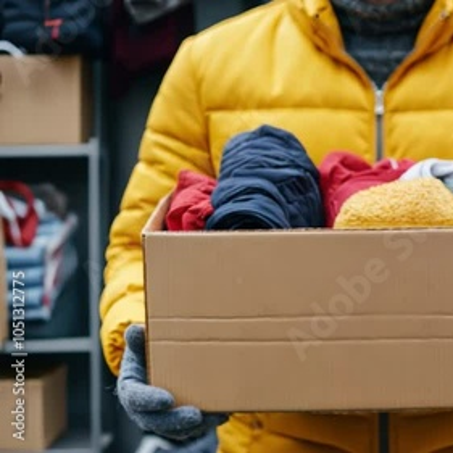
Can you measure the gray glove at column 157, row 398 to the spot at pixel column 123, row 253? Answer in feet.
The distance separating the gray glove at column 157, row 398 and the spot at pixel column 123, row 253 is roughly 1.2 feet.
Can you measure the cardboard box at column 373, row 316 to the spot at pixel column 278, row 369? Answer in feet.
The distance separating the cardboard box at column 373, row 316 and the spot at pixel column 278, row 369 is roughly 0.3 feet.
Can you measure the spot at pixel column 345, row 74 to the spot at pixel column 203, row 299? Answer in feet.
The distance separating the spot at pixel column 345, row 74 and the spot at pixel column 203, row 299 is roughly 1.5 feet.
Say the depth of the cardboard box at column 373, row 316. Answer in feet.
Looking through the camera, the cardboard box at column 373, row 316 is about 5.2 feet away.
Work out how far the gray glove at column 157, row 398 is from the camera's viewpoint. Answer in feet.
The scene depth at the gray glove at column 157, row 398 is 5.2 feet.
i need the depth for the spot at pixel column 278, row 369
Answer in feet.
Measured from the camera, the spot at pixel column 278, row 369 is 5.2 feet away.
What's the depth to the spot at pixel column 203, row 299? Answer in feet.
From the viewpoint of this photo, the spot at pixel column 203, row 299 is 5.2 feet away.
